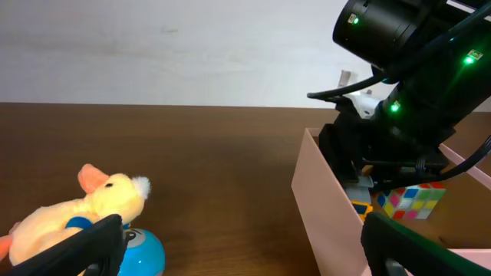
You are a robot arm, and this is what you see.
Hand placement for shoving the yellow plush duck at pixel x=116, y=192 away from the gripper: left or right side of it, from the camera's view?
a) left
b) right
b
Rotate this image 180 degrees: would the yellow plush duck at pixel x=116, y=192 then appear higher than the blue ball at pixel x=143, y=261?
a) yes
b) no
b
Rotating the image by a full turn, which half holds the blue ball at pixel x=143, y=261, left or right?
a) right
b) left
b
